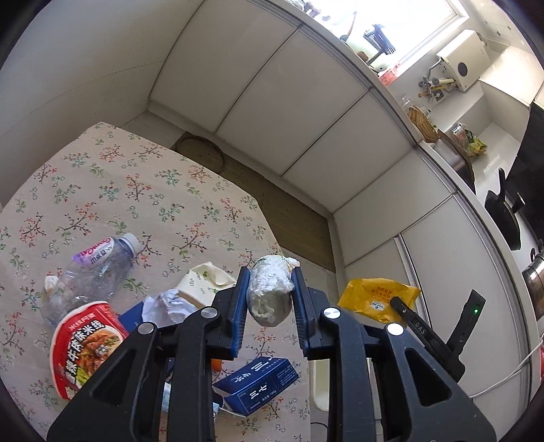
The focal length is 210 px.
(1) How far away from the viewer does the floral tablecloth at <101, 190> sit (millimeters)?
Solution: I'd estimate 263 millimeters.
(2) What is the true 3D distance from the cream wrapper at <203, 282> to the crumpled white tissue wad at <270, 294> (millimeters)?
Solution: Somewhere around 212 millimeters.
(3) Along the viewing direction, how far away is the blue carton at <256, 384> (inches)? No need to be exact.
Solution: Its depth is about 8 inches.
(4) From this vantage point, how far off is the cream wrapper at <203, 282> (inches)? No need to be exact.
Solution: Somewhere near 11 inches.
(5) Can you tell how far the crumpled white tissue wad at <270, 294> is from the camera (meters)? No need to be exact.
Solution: Its depth is about 0.10 meters.
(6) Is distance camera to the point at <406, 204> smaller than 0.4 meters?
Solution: no
